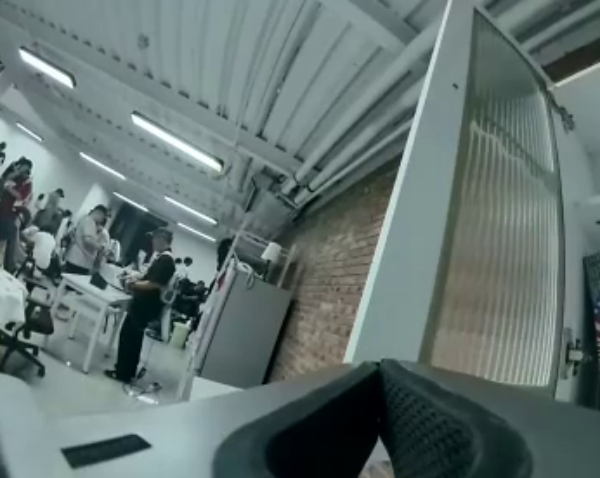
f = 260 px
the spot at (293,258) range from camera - 295 cm.
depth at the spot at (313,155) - 203 cm.
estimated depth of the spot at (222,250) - 281 cm.
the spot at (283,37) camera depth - 159 cm.
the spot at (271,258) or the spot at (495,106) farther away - The spot at (271,258).
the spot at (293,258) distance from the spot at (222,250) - 75 cm.
